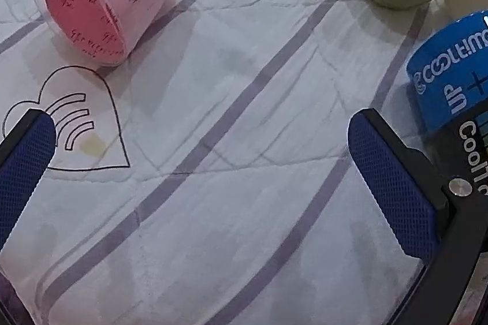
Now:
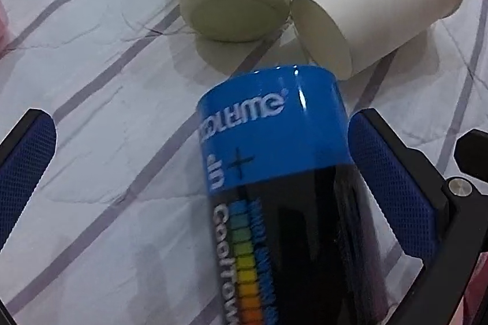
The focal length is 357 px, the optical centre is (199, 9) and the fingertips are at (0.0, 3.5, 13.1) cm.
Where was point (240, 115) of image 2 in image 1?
[469, 47]
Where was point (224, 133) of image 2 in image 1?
[459, 64]
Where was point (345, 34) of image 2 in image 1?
out of view
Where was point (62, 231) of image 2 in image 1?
[295, 194]
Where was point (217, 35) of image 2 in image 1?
[390, 1]
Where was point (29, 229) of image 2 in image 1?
[255, 201]
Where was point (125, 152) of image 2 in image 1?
[341, 105]
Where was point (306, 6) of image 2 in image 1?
out of view
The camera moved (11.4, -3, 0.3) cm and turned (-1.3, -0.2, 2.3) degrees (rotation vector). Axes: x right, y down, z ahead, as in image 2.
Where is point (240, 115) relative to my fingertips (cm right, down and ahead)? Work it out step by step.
In image 1: (469, 47)
Lens distortion: too large to triangulate
Depth: about 12.2 cm
Right of the camera = (x - centre x) * depth / focal length = (240 - 199) * 12.2 / 357 = 1.4 cm
Down from the camera = (y - centre y) * depth / focal length = (115 - 9) * 12.2 / 357 = 3.6 cm
Offset = (right, down, depth) - fingertips = (1.4, 3.6, 12.2) - (0.0, 3.5, 13.1) = (1.4, 0.1, -0.9) cm
Is that point where the fingertips would close? yes
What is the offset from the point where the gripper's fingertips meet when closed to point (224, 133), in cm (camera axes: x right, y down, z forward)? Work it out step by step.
In image 1: (459, 64)
Lens distortion: too large to triangulate
Depth: about 12.3 cm
Right of the camera: about 0.9 cm
Down from the camera: about 4.5 cm
Offset = (right, down, depth) - fingertips = (0.9, 4.5, 12.3) - (0.0, 3.5, 13.1) = (0.9, 1.0, -0.8) cm
Is that point where the fingertips would close? yes
